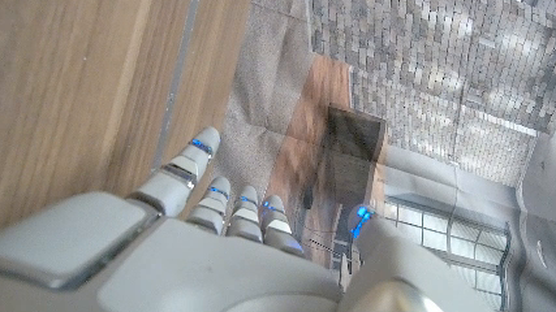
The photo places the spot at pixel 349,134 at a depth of 561 millimeters.
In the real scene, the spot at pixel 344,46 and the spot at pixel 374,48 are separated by 66 millimeters, point to point.
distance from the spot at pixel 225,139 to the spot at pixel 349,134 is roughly 238 millimeters
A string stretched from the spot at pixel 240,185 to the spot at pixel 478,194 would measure 484 millimeters.
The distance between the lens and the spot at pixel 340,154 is 559 millimeters.
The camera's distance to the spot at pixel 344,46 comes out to 589 millimeters.
